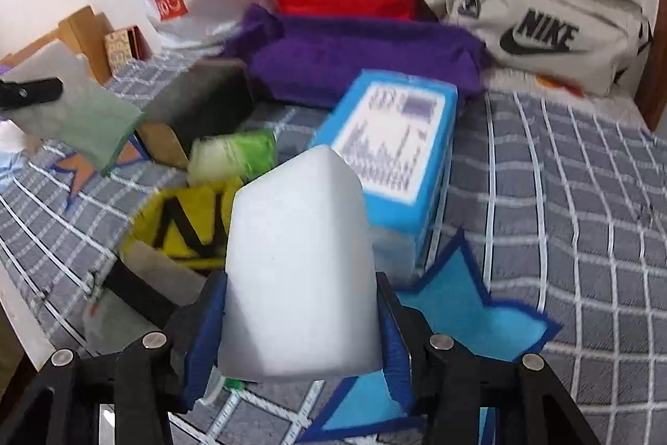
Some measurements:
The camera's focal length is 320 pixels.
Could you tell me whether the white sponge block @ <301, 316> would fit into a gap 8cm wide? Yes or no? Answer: yes
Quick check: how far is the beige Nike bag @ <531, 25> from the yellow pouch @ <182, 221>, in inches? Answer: Straight line: 18.5in.
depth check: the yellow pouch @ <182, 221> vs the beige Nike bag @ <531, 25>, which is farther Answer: the beige Nike bag
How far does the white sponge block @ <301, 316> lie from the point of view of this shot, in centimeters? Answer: Around 8.7cm.
